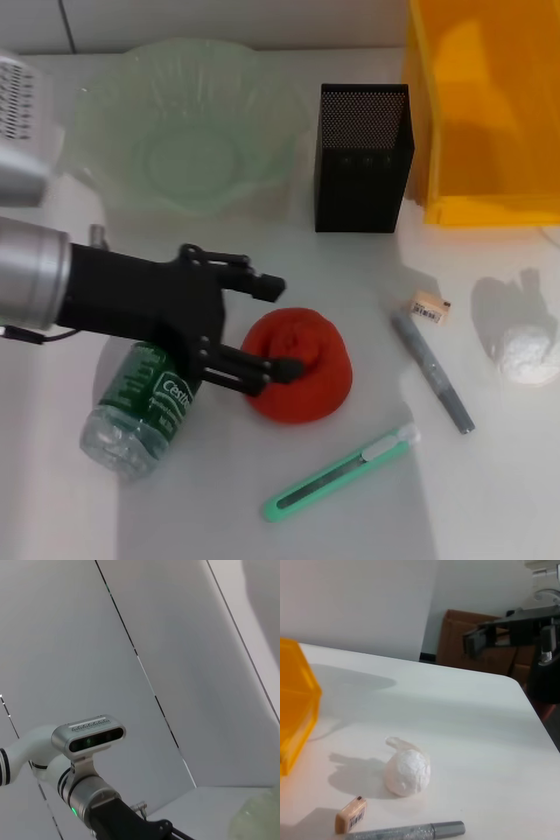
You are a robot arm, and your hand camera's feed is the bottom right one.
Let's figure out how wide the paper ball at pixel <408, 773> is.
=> It's about 4.9 cm across.
